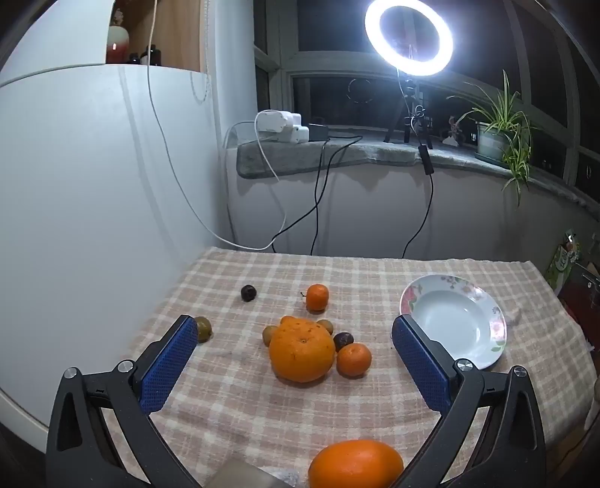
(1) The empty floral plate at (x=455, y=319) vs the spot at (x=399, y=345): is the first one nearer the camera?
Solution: nope
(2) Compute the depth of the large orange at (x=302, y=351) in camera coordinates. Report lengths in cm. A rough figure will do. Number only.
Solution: 22
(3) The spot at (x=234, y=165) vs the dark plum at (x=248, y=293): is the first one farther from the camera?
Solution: yep
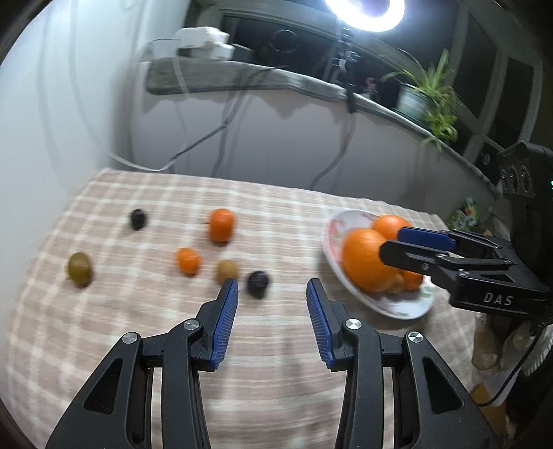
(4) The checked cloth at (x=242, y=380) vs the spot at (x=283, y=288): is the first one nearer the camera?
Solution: yep
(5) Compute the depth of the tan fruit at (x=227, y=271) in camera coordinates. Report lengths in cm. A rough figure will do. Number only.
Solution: 19
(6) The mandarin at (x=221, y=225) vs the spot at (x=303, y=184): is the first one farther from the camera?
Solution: nope
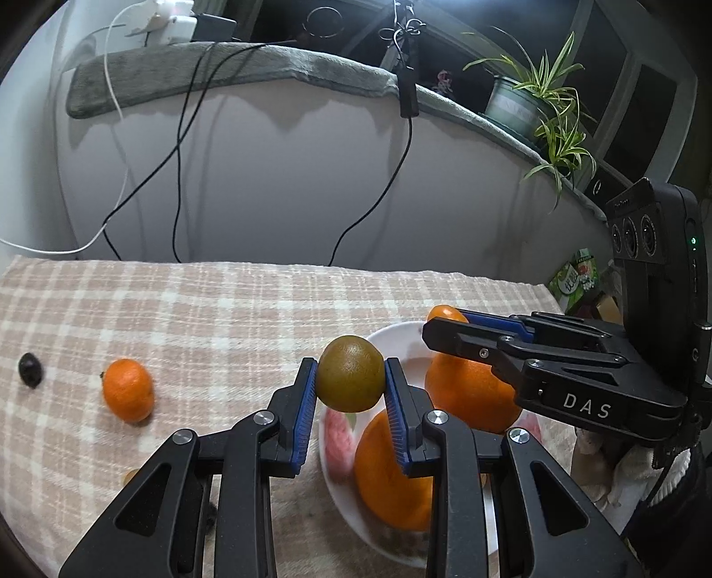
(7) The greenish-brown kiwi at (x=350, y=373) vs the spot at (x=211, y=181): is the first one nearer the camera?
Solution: yep
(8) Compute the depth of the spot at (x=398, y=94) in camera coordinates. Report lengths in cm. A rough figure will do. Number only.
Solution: 26
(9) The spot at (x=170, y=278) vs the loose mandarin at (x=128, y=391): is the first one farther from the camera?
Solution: yep
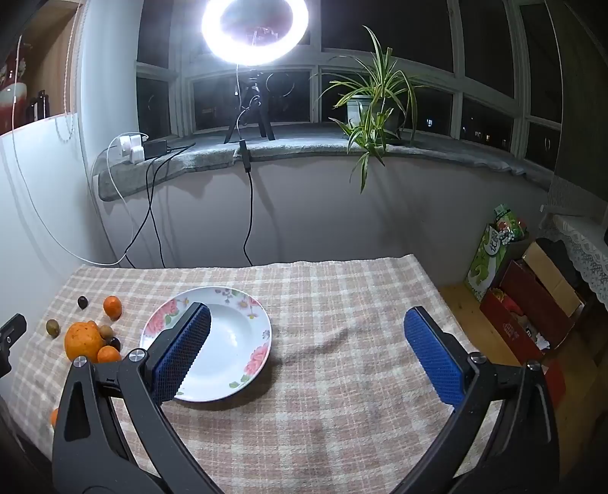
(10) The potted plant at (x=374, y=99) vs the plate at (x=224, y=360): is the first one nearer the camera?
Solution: nope
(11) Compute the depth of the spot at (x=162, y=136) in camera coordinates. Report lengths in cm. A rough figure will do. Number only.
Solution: 94
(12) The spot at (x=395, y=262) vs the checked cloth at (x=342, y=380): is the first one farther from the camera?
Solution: yep
